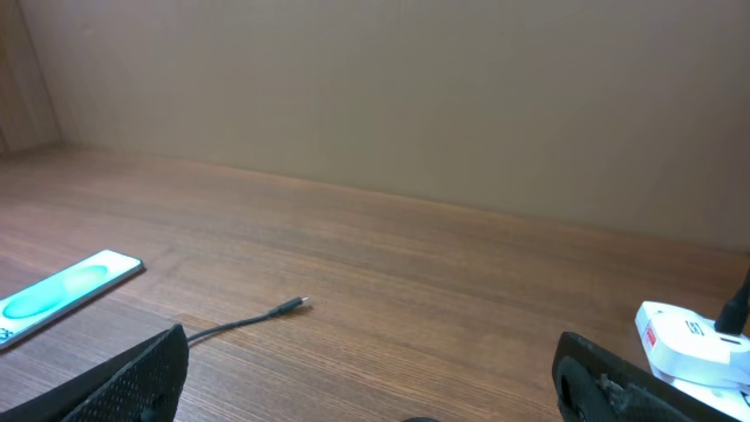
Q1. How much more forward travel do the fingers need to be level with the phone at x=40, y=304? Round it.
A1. 22 centimetres ahead.

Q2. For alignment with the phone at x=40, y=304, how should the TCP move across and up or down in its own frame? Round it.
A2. It's 32 centimetres to the left and 16 centimetres down in the gripper's frame.

